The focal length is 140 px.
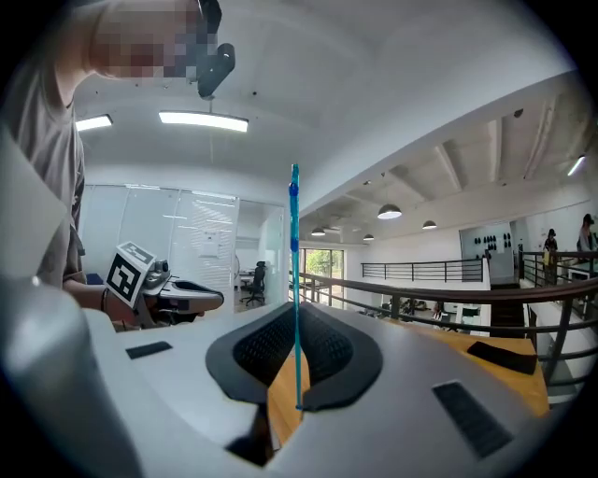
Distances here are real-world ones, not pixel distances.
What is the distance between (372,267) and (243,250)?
21.299 feet

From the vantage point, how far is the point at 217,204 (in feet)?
7.58

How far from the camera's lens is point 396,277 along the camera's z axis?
592.8 centimetres

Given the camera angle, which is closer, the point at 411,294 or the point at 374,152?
the point at 411,294

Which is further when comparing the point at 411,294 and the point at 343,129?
the point at 343,129

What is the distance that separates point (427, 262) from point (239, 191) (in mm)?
7053

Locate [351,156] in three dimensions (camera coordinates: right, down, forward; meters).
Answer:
(0.613, -0.948, 1.487)

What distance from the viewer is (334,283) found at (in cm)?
175.8

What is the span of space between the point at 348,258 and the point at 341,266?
0.60 m

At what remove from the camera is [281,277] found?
2.63 metres

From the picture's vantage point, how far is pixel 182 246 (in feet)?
6.42

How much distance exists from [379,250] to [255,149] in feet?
23.13

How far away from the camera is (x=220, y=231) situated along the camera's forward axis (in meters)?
2.28

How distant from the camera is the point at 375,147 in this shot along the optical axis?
1.18 metres

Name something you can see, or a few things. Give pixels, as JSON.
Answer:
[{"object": "thin teal star stick", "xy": [295, 279]}]

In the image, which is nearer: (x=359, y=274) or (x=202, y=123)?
(x=202, y=123)

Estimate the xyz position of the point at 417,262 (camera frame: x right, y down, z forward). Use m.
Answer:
(5.084, 1.146, 5.050)

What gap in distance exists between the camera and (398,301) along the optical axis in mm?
972
